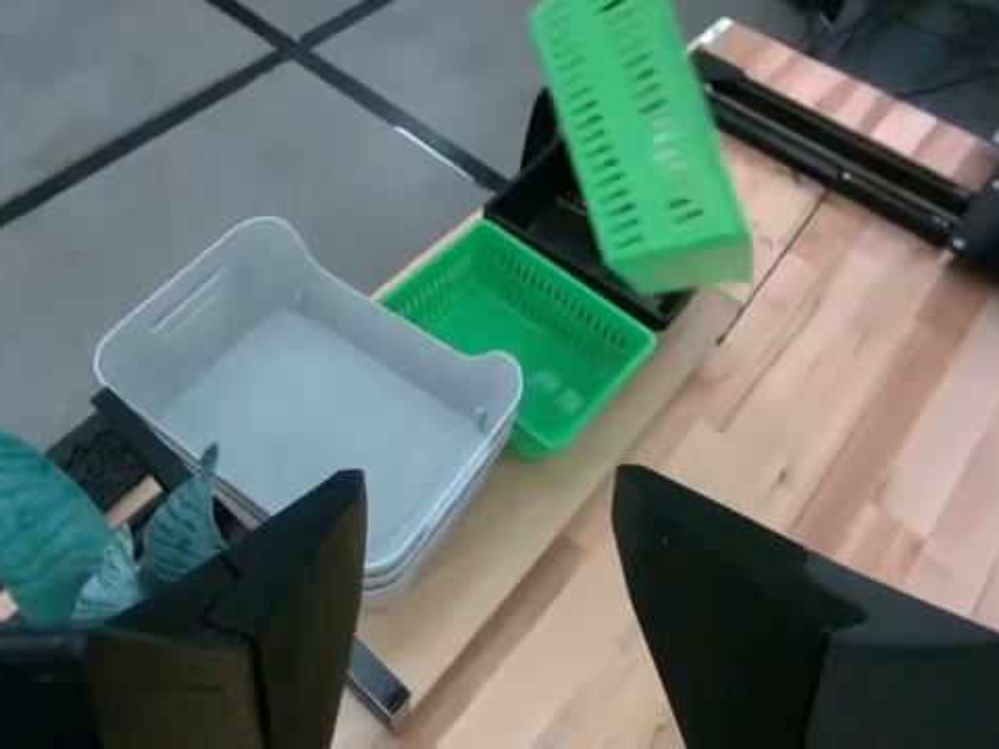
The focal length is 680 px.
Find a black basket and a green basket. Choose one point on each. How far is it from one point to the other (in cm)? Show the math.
Black basket: at (538, 209), depth ≈ 55.9 cm
Green basket: at (488, 298), depth ≈ 52.9 cm
Gap across the image ≈ 9.0 cm
Depth gap = 55.9 - 52.9 = 3.0 cm
Distance = √(gap across the image² + depth gap²) = √(9.0² + 3.0²) = 9.5 cm
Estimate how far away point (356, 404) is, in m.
0.421
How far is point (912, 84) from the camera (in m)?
2.014
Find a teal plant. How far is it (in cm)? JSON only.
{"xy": [53, 550], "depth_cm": 30.2}
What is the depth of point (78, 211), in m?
1.782
